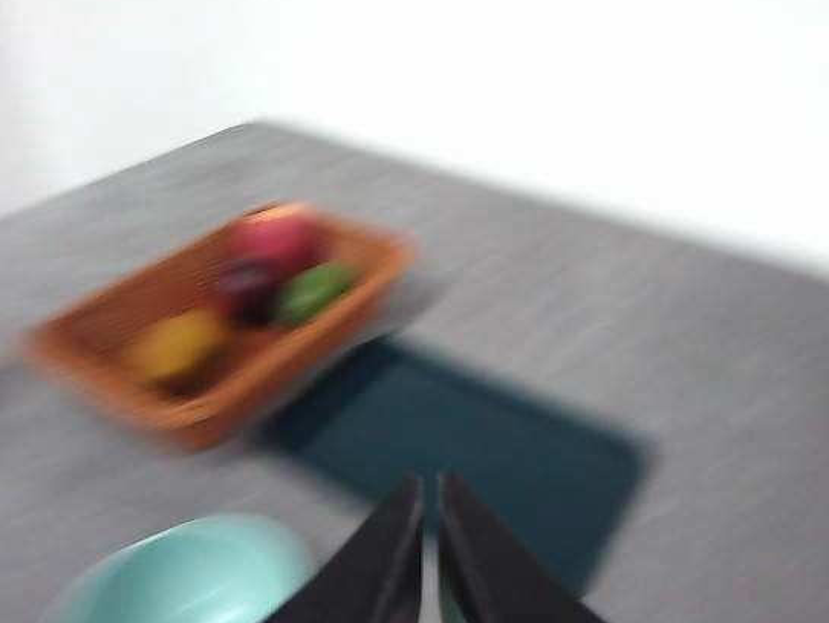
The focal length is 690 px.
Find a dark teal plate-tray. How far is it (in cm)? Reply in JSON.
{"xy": [392, 412], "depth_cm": 55.5}
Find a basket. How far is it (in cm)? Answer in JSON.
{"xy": [97, 335], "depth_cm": 58.0}
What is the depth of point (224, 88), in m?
1.085
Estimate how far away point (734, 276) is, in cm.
73.6
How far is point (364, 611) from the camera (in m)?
0.078
